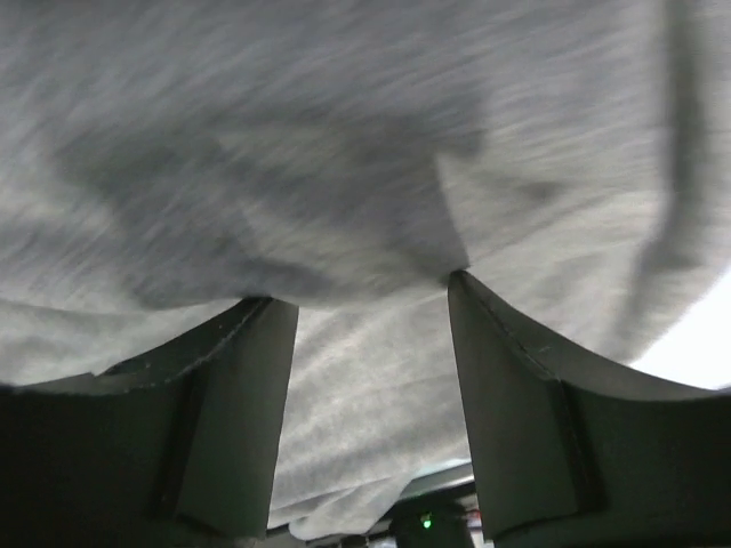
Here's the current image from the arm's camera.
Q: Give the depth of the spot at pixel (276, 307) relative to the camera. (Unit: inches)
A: 5.6
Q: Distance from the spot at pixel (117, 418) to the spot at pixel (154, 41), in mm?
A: 88
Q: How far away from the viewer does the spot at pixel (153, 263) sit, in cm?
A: 14.0
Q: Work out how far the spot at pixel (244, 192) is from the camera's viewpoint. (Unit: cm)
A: 13.4
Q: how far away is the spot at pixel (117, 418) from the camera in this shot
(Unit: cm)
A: 6.0
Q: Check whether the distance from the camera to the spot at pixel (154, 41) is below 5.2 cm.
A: no
